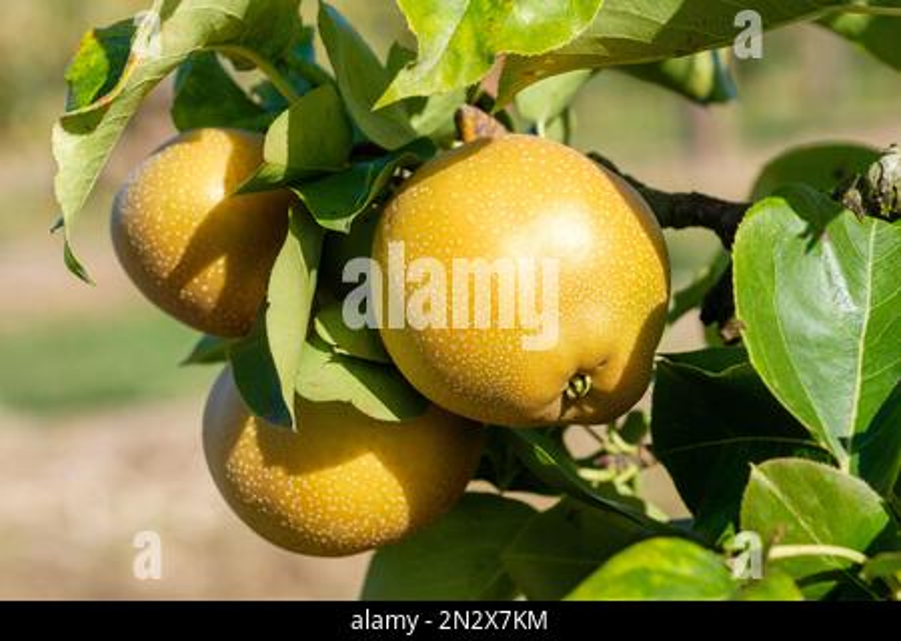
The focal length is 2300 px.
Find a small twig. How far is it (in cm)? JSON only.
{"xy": [687, 207], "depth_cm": 64.3}
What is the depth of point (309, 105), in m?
0.609
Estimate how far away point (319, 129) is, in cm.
61.4
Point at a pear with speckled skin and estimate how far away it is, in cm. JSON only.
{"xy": [549, 241], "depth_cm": 56.7}
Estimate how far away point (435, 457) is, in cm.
62.6
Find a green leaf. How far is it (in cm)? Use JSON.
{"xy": [281, 327], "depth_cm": 59.0}
